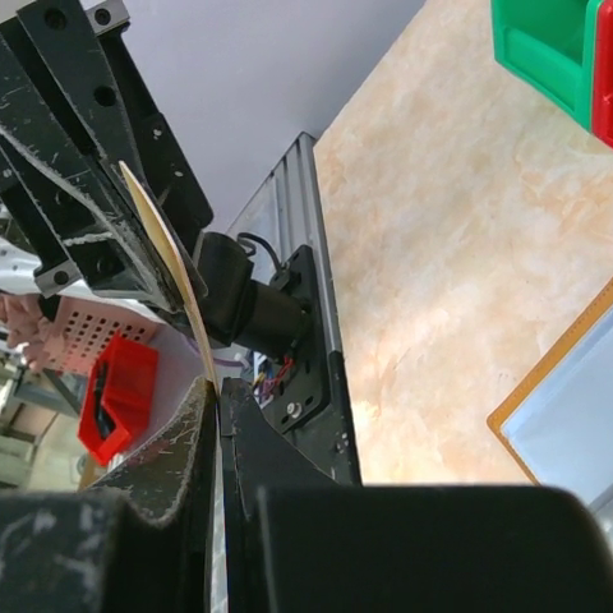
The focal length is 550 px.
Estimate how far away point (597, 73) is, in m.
0.256
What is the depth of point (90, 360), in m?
0.979
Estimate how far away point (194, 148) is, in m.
0.741
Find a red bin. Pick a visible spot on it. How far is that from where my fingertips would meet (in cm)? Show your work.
Where the fingertips would meet: pixel (224, 386), depth ≈ 14.9 cm
Red bin: pixel (116, 408), depth ≈ 79.5 cm
Ahead = object depth - fingertip depth = 79.5 - 14.9 = 64.6 cm
Right of the fingertips ≈ -17.2 cm
Down from the fingertips ≈ 12.0 cm
Distance = √(ahead² + right² + down²) = √(64.6² + (-17.2)² + 12.0²) = 67.9 cm
